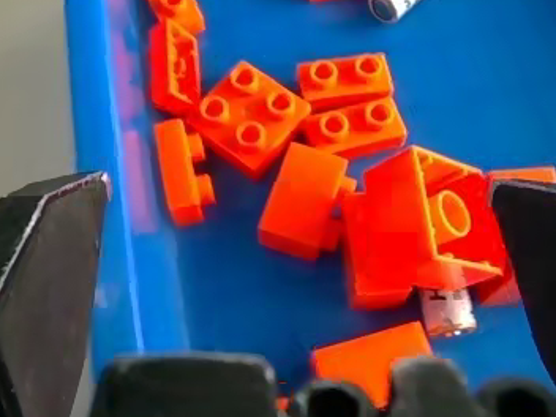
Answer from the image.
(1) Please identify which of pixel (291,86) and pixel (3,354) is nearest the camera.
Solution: pixel (3,354)
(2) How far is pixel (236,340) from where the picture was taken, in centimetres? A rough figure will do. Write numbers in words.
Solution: eighteen centimetres
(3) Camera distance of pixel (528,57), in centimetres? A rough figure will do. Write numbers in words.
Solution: twenty-two centimetres
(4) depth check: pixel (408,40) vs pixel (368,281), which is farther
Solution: pixel (408,40)
